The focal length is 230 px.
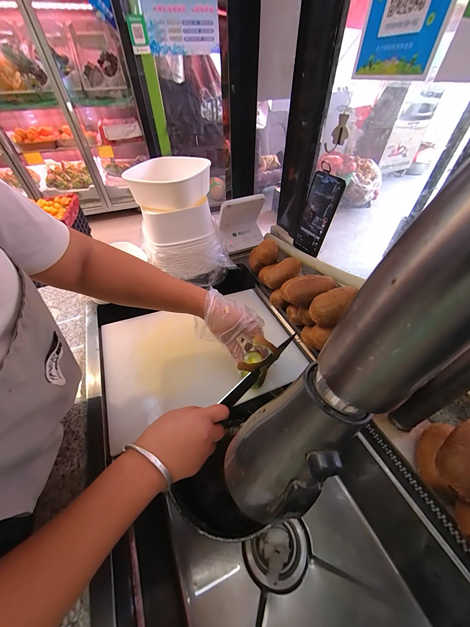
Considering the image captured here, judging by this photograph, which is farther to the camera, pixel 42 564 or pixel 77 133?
pixel 77 133

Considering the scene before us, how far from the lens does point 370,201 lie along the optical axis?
230.3 cm

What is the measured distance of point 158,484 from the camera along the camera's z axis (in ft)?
0.780

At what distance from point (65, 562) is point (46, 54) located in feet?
8.905

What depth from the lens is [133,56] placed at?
1.721 metres

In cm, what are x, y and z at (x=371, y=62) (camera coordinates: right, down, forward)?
(19.4, -35.7, 33.1)

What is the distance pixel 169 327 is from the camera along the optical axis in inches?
19.92

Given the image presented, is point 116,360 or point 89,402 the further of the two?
point 116,360

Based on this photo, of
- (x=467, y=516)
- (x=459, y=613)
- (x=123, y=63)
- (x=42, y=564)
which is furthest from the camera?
(x=123, y=63)

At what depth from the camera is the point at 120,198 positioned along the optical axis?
2.337 meters

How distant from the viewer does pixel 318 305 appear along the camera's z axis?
1.149 ft

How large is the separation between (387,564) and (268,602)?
20.4 cm

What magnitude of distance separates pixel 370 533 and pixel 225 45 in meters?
0.989

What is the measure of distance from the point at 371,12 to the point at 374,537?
0.816 m

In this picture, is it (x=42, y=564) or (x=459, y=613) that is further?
(x=459, y=613)

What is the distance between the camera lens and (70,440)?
334mm

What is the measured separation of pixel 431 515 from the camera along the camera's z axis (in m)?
0.290

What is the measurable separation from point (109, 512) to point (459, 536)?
0.375 meters

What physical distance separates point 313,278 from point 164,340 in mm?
314

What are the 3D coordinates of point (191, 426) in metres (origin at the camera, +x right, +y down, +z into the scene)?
(-0.051, 0.134, 0.275)

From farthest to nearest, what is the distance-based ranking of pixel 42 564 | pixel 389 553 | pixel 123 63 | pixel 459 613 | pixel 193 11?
pixel 123 63 > pixel 193 11 > pixel 389 553 > pixel 459 613 > pixel 42 564

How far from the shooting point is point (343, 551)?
402mm

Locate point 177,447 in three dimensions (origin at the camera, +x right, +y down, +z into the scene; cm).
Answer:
(-6.3, 14.7, 25.6)
